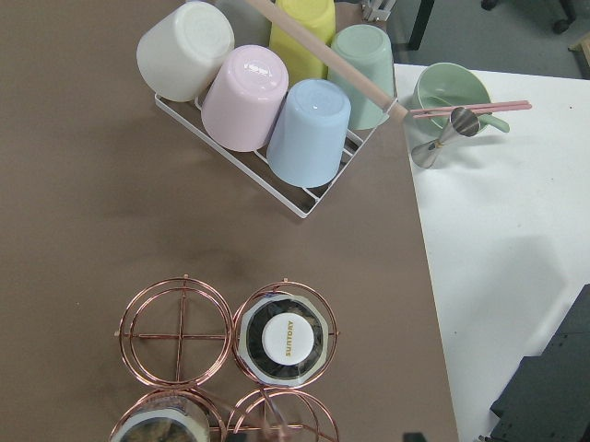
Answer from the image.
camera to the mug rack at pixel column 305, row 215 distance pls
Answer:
19.7 inches
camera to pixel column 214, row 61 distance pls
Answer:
14.6 inches
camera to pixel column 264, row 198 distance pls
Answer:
19.9 inches
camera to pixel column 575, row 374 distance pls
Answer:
20.8 inches
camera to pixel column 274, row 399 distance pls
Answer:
17.4 inches
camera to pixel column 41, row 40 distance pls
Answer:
19.5 inches
